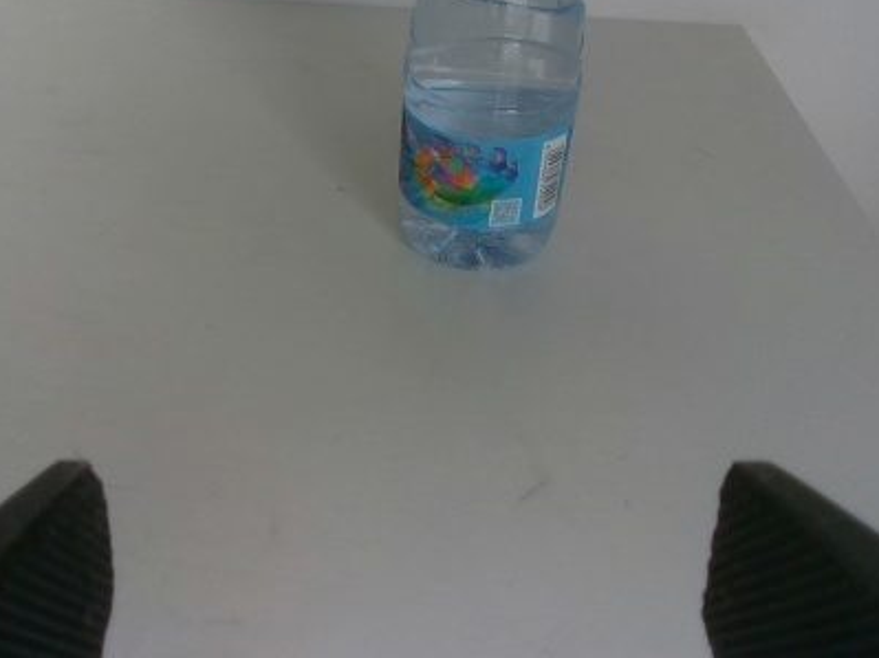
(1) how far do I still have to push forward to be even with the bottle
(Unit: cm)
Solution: approximately 25 cm
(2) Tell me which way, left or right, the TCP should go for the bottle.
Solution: right
